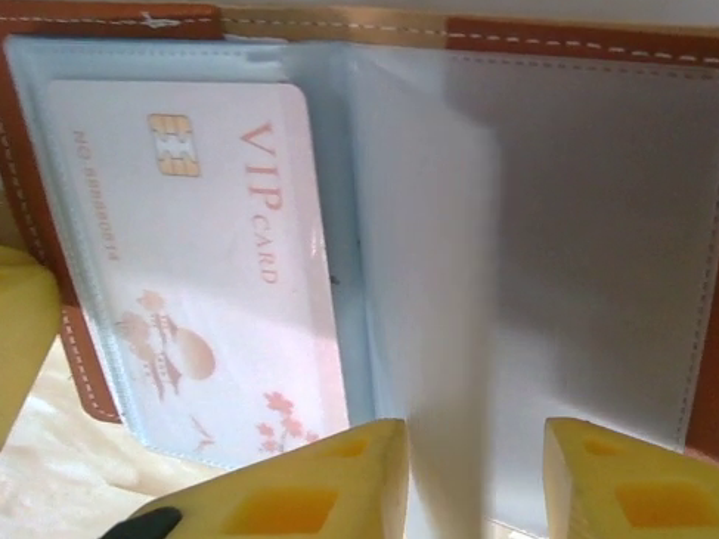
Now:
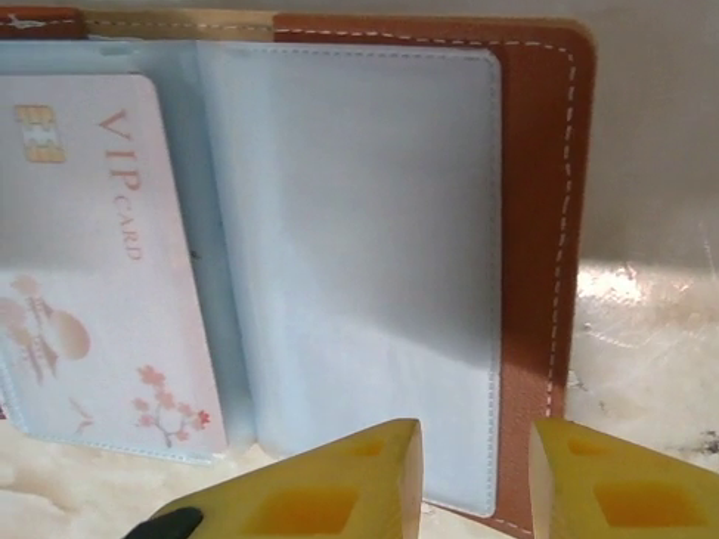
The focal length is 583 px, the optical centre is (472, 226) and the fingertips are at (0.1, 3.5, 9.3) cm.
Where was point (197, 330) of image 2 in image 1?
[332, 360]
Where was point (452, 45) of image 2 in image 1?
[681, 61]
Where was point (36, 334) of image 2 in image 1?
[159, 351]
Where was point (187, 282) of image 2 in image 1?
[326, 310]
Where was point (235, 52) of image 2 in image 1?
[393, 59]
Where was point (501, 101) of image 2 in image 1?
out of view
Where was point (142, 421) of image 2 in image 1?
[266, 446]
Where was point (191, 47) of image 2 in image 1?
[338, 52]
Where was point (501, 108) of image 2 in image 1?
out of view
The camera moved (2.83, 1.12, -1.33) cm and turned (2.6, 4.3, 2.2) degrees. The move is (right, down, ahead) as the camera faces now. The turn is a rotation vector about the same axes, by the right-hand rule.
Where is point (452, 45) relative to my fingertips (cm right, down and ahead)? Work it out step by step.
Same point in image 1: (681, 61)
Lens distortion: small
With the camera's turn undone = (681, 61) rotated by (-2.6, -4.3, -2.2) degrees = (625, 86)
Shift in x = 625 - 452 = 173 px
Pixels from centre = 625 - 472 = 153 px
Depth = (focal length · move right - pixels from centre · move ahead) / shift = (583 · 2.83 - 153 · (-1.33)) / 173 = (1649.89 - (-203.49)) / 173 = 1853.38 / 173 = 10.7 cm
Right of the camera = (x - centre x) · depth / focal length = (452 - 472) · 10.7 / 583 = -0.4 cm
Down from the camera = (y - centre y) · depth / focal length = (45 - 226) · 10.7 / 583 = -3.3 cm
From the fingertips = (right, down, depth) - fingertips = (-0.4, -3.3, 10.7) - (0.1, 3.5, 9.3) = (-0.5, -6.8, 1.4) cm
Between the fingers? no
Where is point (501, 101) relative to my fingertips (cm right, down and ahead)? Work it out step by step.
Same point in image 1: out of view, so can't triangulate
Depth ≈ 10.0 cm
Right of the camera = (x - centre x) · depth / focal length = (501 - 472) · 10.0 / 583 = 0.5 cm
Down from the camera = (y - centre y) · depth / focal length = (101 - 226) · 10.0 / 583 = -2.1 cm
From the fingertips = (right, down, depth) - fingertips = (0.5, -2.1, 10.0) - (0.1, 3.5, 9.3) = (0.4, -5.6, 0.7) cm
Between the fingers? no
